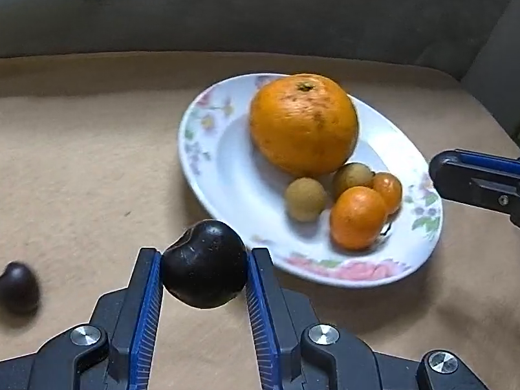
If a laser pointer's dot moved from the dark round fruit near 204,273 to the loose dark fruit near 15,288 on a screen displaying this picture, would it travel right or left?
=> Left.
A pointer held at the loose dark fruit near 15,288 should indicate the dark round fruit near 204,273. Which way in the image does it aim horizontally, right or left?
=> Right.
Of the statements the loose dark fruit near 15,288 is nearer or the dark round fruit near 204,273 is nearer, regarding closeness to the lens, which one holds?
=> The dark round fruit is nearer.
